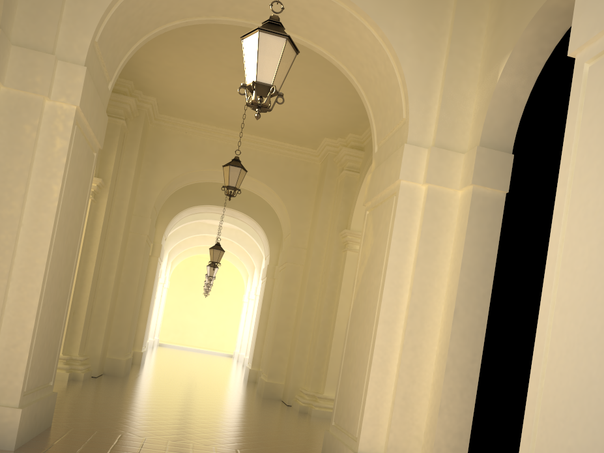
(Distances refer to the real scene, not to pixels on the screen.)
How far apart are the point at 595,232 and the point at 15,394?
538 centimetres

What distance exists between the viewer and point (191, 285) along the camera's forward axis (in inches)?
1596

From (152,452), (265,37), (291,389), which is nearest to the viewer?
(265,37)

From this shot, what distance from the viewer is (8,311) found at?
5727 mm

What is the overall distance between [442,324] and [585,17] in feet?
11.8

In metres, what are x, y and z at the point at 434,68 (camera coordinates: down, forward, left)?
(-1.83, 7.04, -1.56)

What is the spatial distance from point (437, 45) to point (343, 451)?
4.92 meters

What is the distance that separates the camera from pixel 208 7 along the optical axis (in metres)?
7.73

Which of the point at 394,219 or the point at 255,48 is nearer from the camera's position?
the point at 255,48

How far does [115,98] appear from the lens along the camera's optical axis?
1295cm

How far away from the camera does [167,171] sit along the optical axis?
1482 cm

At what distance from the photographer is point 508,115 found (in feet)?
21.6

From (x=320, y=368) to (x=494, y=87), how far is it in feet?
26.7

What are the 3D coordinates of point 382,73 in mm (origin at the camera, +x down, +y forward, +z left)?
(-1875, 7480, -1010)

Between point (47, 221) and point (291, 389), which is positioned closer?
point (47, 221)

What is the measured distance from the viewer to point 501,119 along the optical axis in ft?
21.6

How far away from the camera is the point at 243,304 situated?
117ft

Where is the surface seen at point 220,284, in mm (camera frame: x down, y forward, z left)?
(4164, 40905, 5855)

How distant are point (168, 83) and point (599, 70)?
1075 cm

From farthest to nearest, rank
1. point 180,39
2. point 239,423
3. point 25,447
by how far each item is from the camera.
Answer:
1. point 180,39
2. point 239,423
3. point 25,447

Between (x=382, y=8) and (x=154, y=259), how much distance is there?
13535 mm

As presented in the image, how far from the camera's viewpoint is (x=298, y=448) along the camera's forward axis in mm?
8002

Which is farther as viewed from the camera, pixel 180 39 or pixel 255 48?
pixel 180 39
